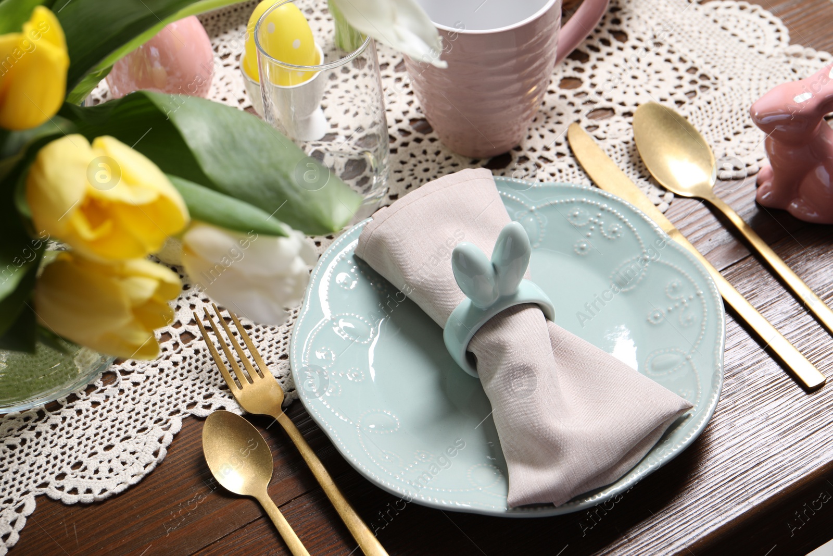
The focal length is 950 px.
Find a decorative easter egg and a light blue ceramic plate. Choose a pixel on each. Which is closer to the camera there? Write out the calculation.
Decorative easter egg: at (167, 62), depth ≈ 52.4 cm
Light blue ceramic plate: at (451, 408), depth ≈ 45.9 cm
Compare the depths: 45.9 < 52.4
Closer to the camera: light blue ceramic plate
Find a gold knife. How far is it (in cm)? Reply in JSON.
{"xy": [727, 291], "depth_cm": 49.9}
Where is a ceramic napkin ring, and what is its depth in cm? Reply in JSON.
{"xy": [491, 288], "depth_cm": 43.5}
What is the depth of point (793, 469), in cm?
44.7
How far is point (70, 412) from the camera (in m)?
0.481
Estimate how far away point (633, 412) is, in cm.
42.3
